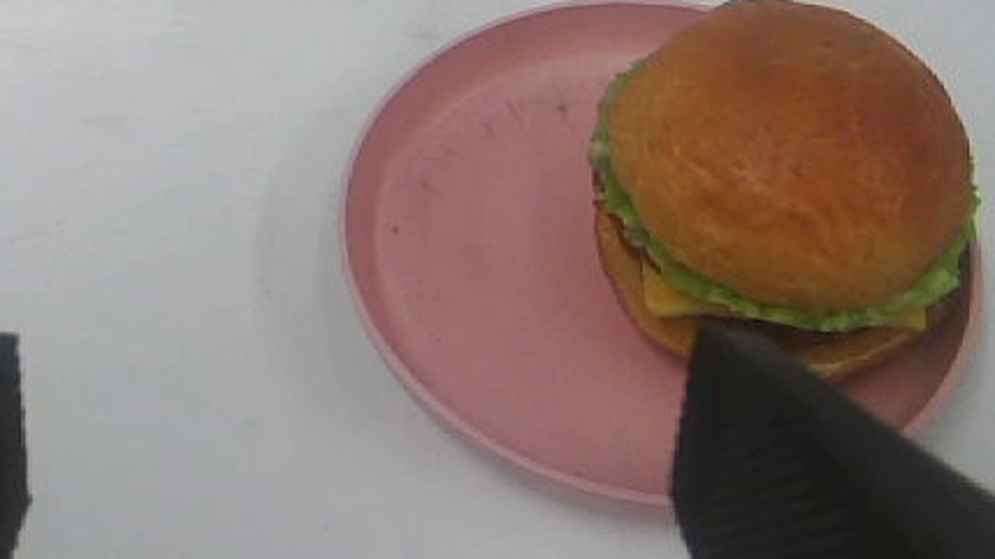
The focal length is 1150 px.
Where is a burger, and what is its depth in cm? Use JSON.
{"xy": [785, 172], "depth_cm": 32.0}
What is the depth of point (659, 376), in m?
0.387
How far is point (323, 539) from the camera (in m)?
0.367
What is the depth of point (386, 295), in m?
0.417
